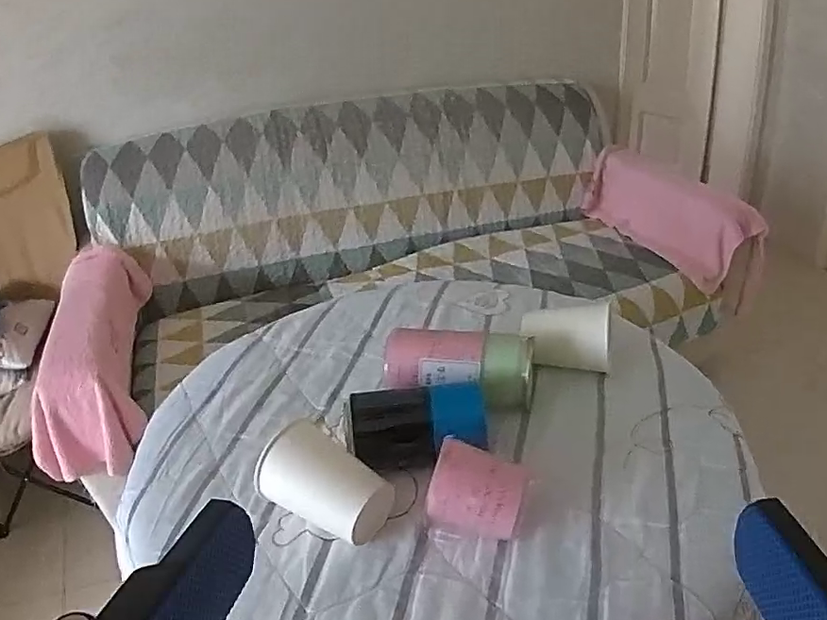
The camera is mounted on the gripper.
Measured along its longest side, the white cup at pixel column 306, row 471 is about 10.1 cm.
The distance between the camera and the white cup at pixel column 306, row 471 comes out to 39.0 cm.
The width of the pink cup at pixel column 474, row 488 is 6.5 cm.
